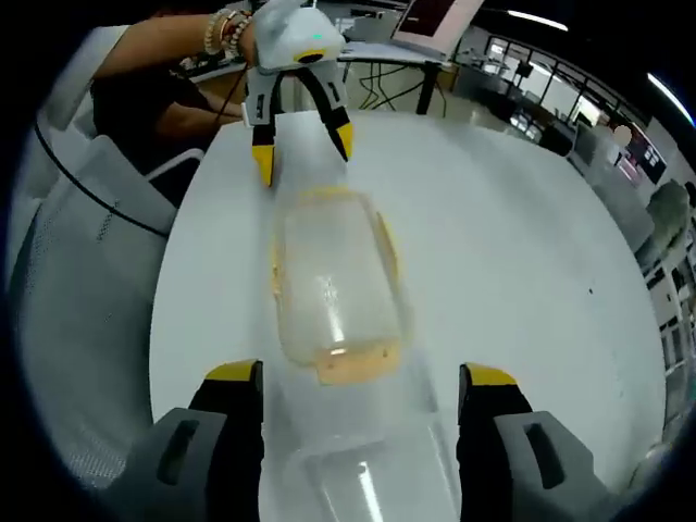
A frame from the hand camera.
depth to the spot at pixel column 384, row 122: 405 millimetres
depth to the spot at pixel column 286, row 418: 139 millimetres
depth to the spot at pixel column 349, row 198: 263 millimetres
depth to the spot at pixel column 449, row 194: 293 millimetres
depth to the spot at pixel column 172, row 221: 226 millimetres
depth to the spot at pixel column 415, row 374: 167 millimetres
